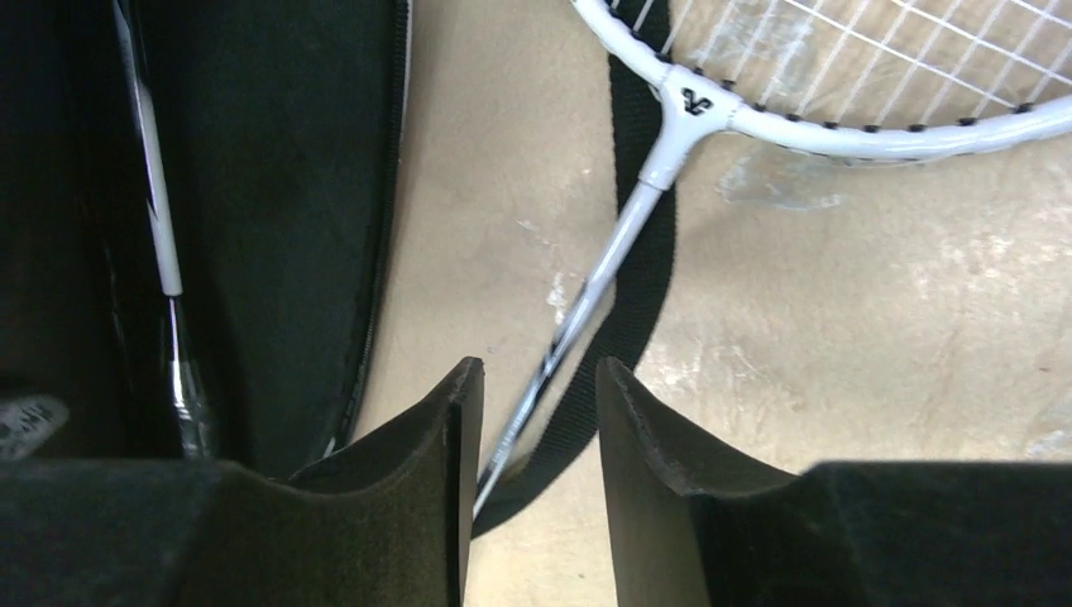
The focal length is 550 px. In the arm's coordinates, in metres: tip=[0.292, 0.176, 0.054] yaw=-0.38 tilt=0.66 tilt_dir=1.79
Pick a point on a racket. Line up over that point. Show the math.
Racket: pixel (861, 81)
Where the gripper would land: (595, 312)
Error right in the image ≈ 0.069 m
Error up in the image ≈ 0.074 m
Image right, in the arm's axes = (cos(yaw), sin(yaw)) = (cos(-0.38), sin(-0.38)) = (0.929, -0.371)
Image up, in the arm's axes = (-sin(yaw), cos(yaw)) = (0.371, 0.929)
Move = error right · image right + error up · image up = 0.069 · (0.929, -0.371) + 0.074 · (0.371, 0.929) = (0.092, 0.043) m
New position = tip + move = (0.292, 0.176) + (0.092, 0.043) = (0.384, 0.219) m
Distance to move = √(0.092² + 0.043²) = 0.102 m
Already lined up (within 0.02 m)? 0.102 ≥ 0.02, so no
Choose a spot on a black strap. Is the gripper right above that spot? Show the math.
Black strap: pixel (641, 283)
Where the gripper would land: (595, 312)
Error right in the image ≈ 0.015 m
Error up in the image ≈ 0.013 m
Image right, in the arm's axes = (cos(yaw), sin(yaw)) = (cos(-0.38), sin(-0.38)) = (0.929, -0.371)
Image up, in the arm's axes = (-sin(yaw), cos(yaw)) = (0.371, 0.929)
Move = error right · image right + error up · image up = 0.015 · (0.929, -0.371) + 0.013 · (0.371, 0.929) = (0.019, 0.007) m
New position = tip + move = (0.292, 0.176) + (0.019, 0.007) = (0.311, 0.183) m
Distance to move = √(0.019² + 0.007²) = 0.02025 m
Lined up (within 0.02 m)? 0.02025 ≥ 0.02, so no
